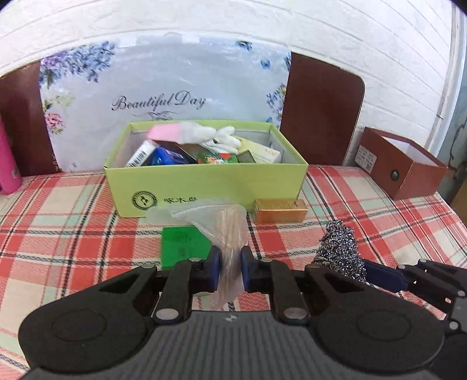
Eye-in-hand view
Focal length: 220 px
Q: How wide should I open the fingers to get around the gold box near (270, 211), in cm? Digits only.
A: 3.6
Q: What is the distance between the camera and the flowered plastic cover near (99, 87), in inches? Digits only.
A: 11.7
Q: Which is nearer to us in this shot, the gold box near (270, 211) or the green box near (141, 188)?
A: green box
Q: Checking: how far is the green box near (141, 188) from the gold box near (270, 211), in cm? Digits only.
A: 18.1
